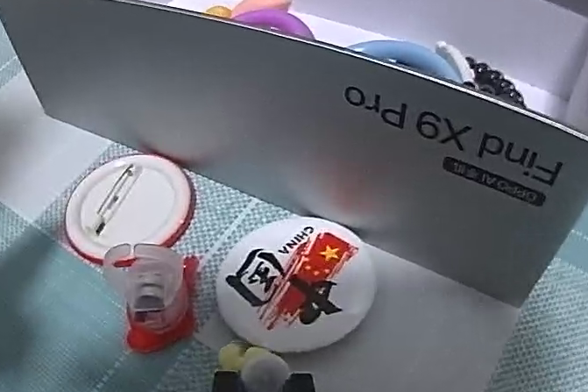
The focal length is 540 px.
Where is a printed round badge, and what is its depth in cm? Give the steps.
Pixel: (297, 283)
Edge pixels: (218, 304), (372, 266)
Size in the image = √((372 - 218)² + (304 - 266)²) = 159 px
True size ≈ 4.1 cm
Depth = focal length · true size / size in the image = 540 · 4.1 / 159 = 13.9 cm
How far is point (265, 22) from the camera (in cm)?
16.9
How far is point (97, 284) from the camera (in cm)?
15.0
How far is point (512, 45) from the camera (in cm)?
16.9
